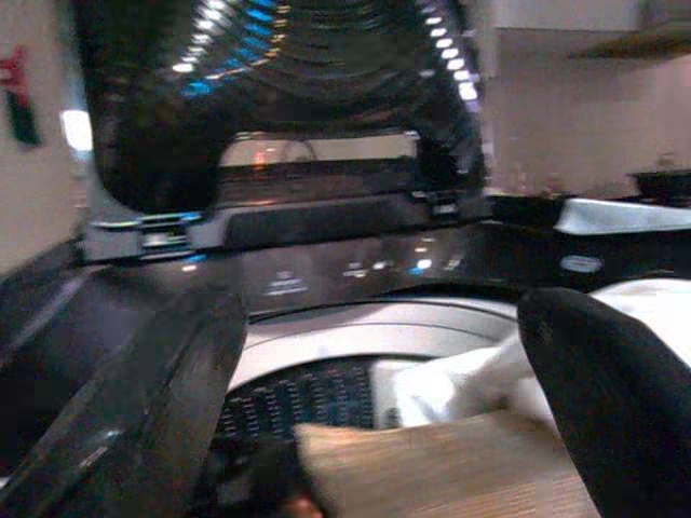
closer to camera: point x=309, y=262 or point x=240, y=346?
Point x=240, y=346.
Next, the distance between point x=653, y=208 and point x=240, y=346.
39.1 cm.
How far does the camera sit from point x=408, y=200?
51.1 cm.
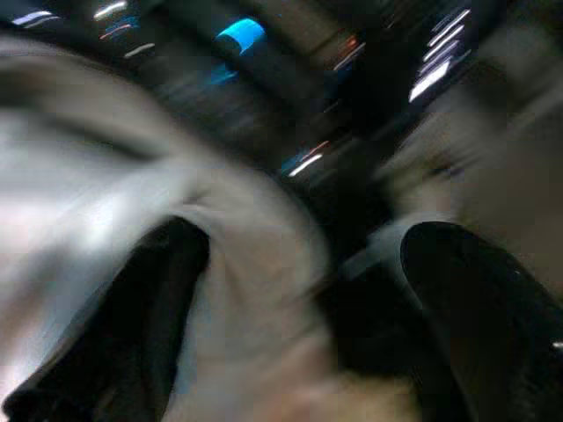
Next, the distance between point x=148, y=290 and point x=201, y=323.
2.5 cm.
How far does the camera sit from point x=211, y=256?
9.3 cm.
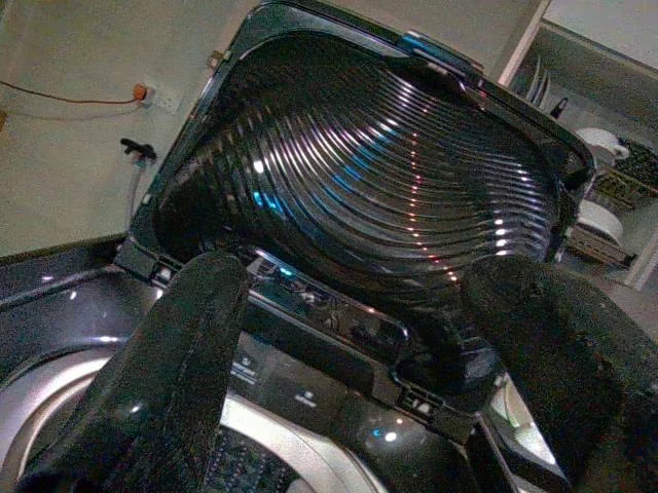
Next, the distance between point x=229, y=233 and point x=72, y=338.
18.9 cm.
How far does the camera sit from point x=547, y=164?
46.7 cm.
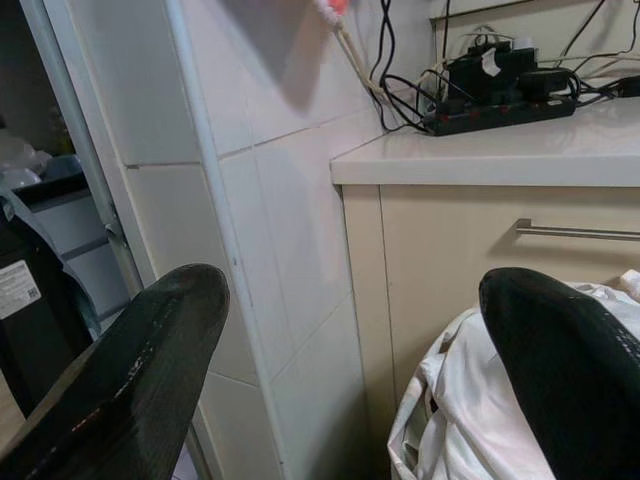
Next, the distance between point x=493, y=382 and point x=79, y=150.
45.9 cm.
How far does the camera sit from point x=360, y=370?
69.0 cm.
